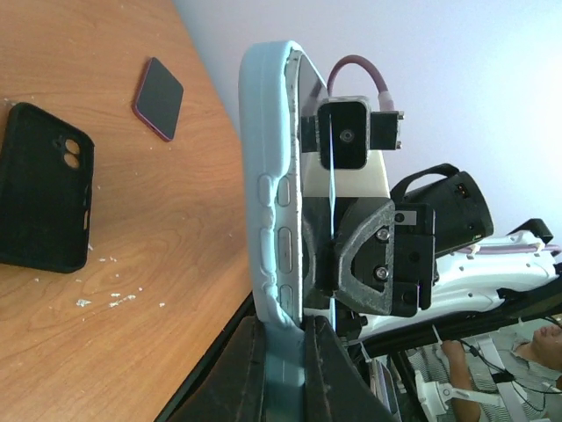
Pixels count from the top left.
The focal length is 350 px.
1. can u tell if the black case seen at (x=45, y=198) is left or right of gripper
left
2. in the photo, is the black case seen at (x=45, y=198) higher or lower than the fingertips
higher
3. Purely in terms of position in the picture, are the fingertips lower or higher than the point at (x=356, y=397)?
higher
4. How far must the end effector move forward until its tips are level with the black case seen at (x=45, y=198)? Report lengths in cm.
19.7
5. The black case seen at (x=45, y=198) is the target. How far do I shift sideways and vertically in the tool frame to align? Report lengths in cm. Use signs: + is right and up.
[-20.4, -4.0]
